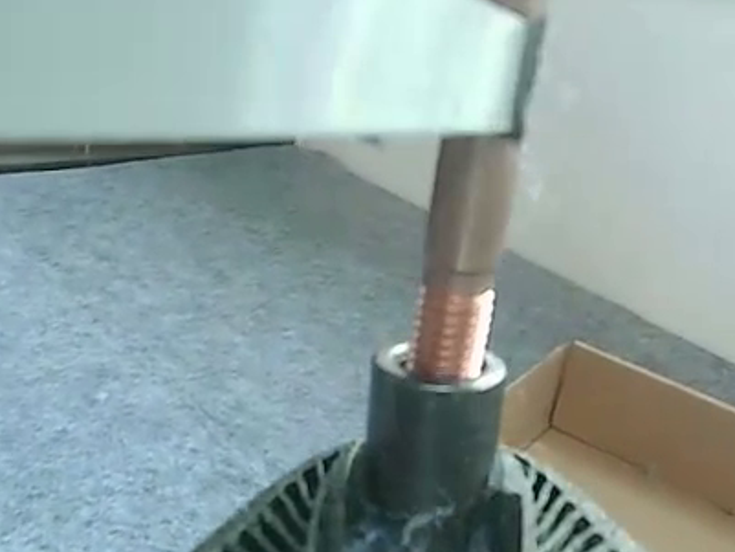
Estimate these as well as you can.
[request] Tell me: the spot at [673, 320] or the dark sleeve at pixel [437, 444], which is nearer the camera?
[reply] The dark sleeve at pixel [437, 444].
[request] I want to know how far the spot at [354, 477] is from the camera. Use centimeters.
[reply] It's 11.1 cm away.
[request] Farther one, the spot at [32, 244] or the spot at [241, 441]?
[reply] The spot at [32, 244] is further away.
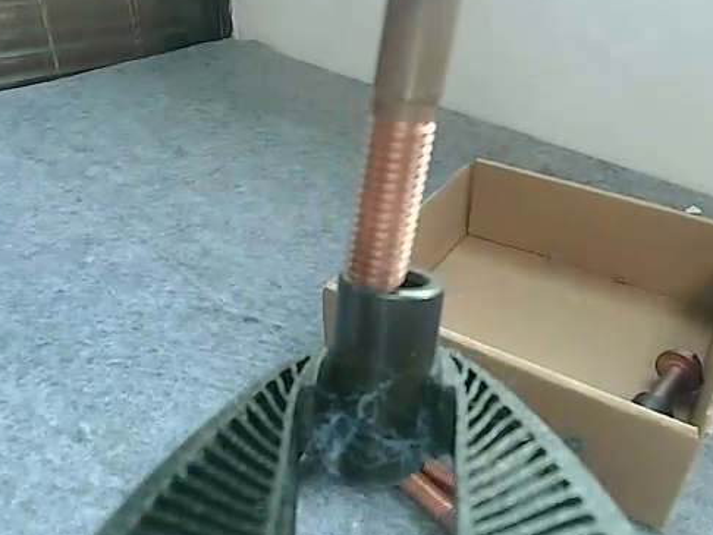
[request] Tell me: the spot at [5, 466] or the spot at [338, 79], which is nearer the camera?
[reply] The spot at [5, 466].
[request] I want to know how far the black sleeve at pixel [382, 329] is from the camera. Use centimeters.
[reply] It's 10.4 cm away.
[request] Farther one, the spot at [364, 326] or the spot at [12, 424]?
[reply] The spot at [12, 424] is further away.
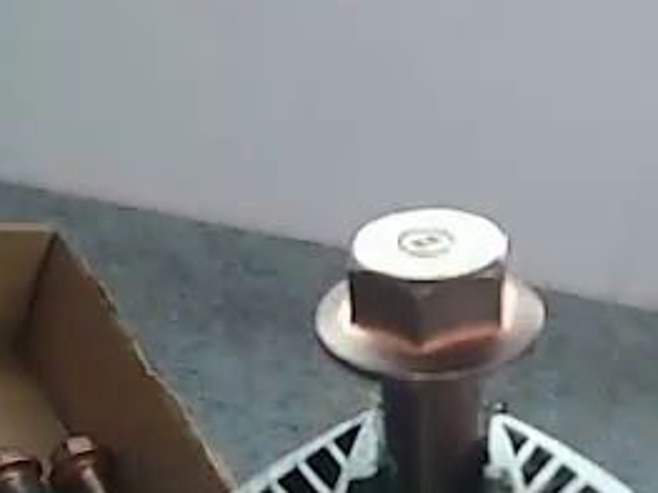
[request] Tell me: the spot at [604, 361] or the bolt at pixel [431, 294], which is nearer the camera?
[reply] The bolt at pixel [431, 294].
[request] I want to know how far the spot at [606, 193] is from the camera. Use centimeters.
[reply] It's 59.5 cm away.
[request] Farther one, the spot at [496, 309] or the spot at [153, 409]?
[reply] The spot at [153, 409] is further away.
